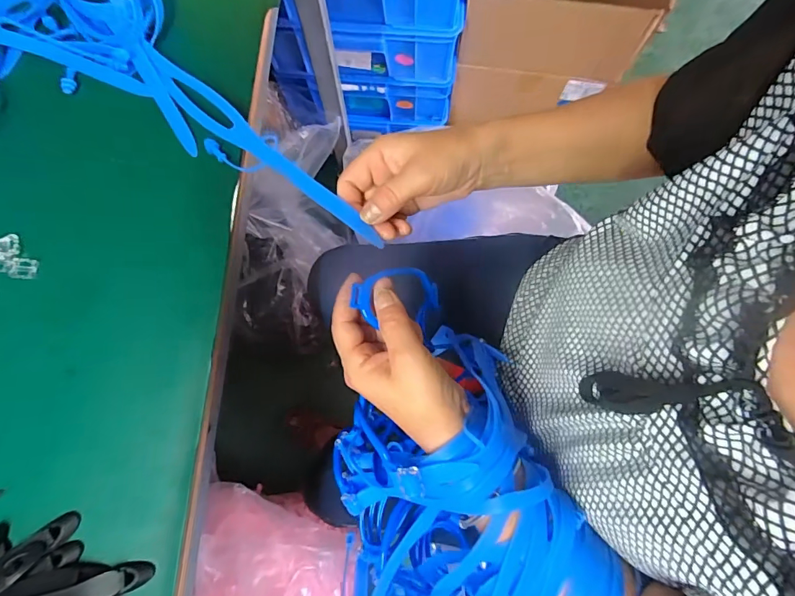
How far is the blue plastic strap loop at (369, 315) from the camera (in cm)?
32.4
